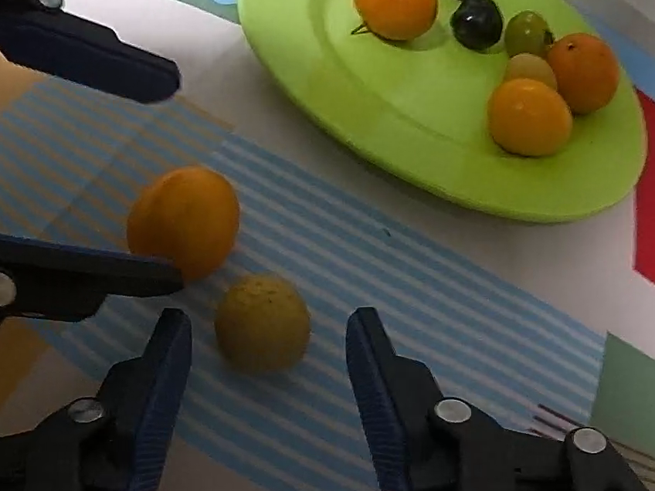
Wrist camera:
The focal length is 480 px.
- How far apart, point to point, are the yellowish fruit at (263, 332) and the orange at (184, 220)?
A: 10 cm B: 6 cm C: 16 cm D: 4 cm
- D: 4 cm
